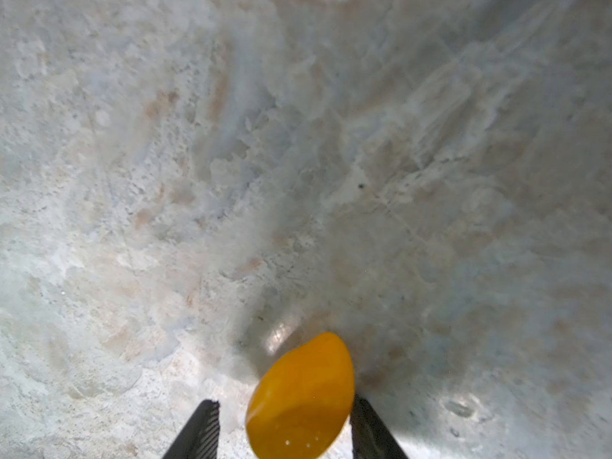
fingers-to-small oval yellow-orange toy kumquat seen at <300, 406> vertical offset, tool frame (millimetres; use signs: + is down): -15
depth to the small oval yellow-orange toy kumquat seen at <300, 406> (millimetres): 81
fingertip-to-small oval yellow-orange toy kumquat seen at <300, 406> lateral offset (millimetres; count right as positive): +6
